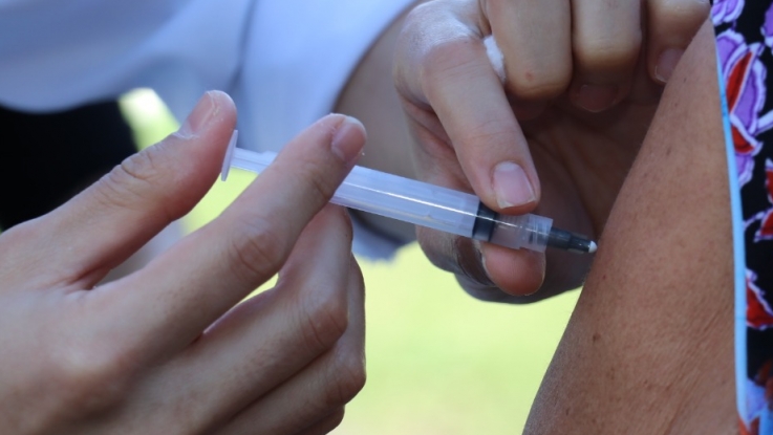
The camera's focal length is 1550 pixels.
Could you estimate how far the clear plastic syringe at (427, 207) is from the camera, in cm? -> 51.3 centimeters, roughly.
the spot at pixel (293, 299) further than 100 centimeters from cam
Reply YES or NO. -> NO.
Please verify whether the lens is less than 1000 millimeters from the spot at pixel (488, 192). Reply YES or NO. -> YES.
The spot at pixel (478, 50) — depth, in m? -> I'd estimate 0.521 meters.
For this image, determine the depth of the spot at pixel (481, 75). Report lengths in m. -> The camera is 0.514 meters from the spot at pixel (481, 75).
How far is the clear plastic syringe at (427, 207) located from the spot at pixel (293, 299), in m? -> Roughly 0.067 meters in a straight line.
